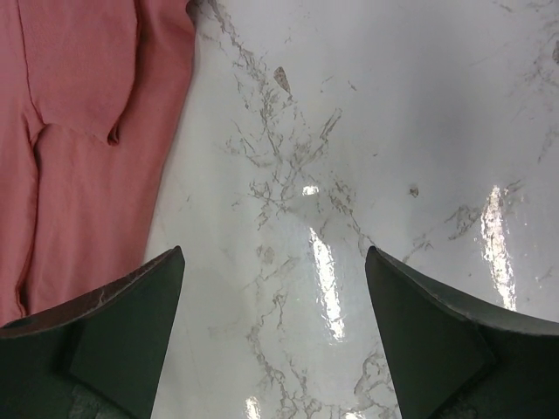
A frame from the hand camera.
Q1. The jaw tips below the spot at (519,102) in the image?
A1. Yes.

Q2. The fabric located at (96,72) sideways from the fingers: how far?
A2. 122 millimetres left.

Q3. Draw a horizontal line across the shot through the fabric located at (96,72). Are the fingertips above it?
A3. No.

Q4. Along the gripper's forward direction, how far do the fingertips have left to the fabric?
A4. Roughly 143 millimetres.

